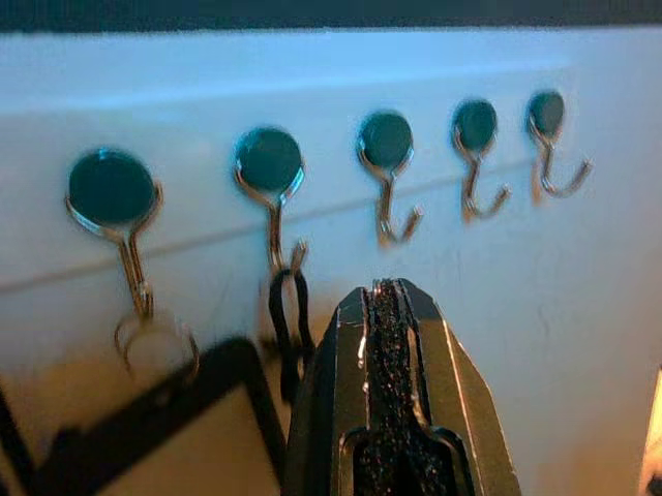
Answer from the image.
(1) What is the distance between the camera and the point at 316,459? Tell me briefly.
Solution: From where the picture was taken, the point at 316,459 is about 6.3 centimetres away.
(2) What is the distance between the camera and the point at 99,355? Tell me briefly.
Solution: From where the picture was taken, the point at 99,355 is about 10.3 centimetres away.
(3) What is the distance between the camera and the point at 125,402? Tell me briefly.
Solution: From where the picture was taken, the point at 125,402 is about 10.7 centimetres away.
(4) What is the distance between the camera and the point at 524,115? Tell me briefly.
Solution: From where the picture was taken, the point at 524,115 is about 17.0 centimetres away.
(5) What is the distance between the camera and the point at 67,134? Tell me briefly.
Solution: From where the picture was taken, the point at 67,134 is about 9.1 centimetres away.
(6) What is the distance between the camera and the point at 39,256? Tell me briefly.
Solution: From where the picture was taken, the point at 39,256 is about 9.3 centimetres away.
